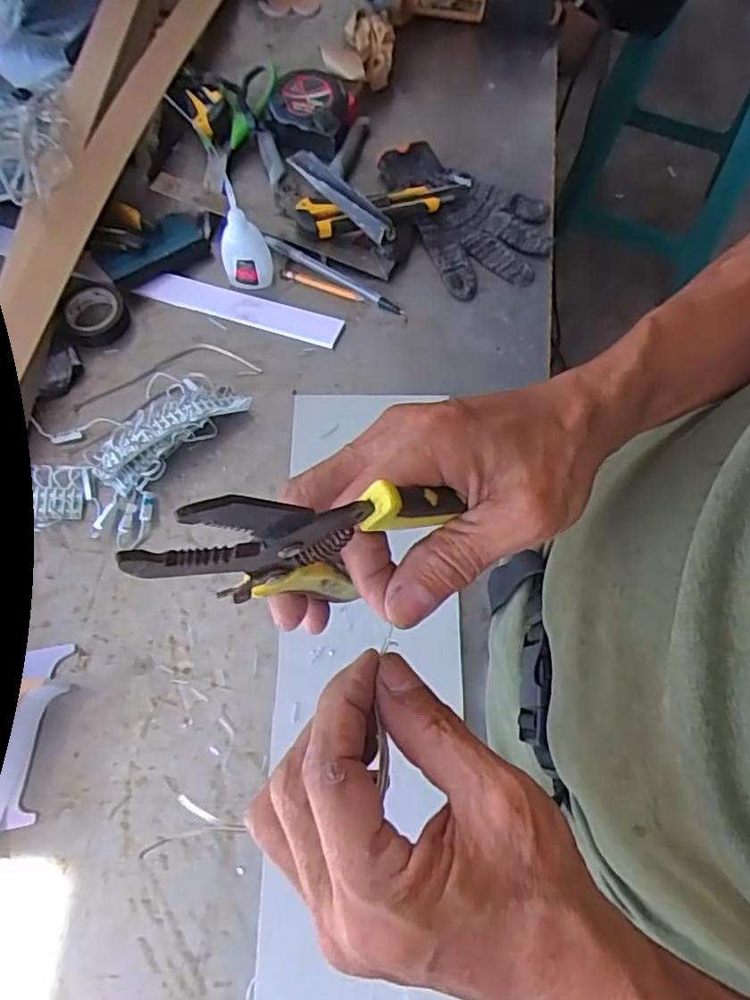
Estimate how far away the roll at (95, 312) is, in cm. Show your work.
Edges: (60, 315), (130, 315)
True size ≈ 6.6 cm
Apparent size = 130 - 60 = 70 px
Focal length ≈ 640 px
Distance = focal length · true size / apparent size = 640 · 6.6 / 70 = 60.3 cm
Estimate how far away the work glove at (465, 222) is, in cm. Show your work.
Edges: (425, 142), (513, 285)
True size ≈ 16.9 cm
Apparent size = √((513 - 425)² + (285 - 142)²) = 168 px
Distance = focal length · true size / apparent size = 640 · 16.9 / 168 = 64.4 cm
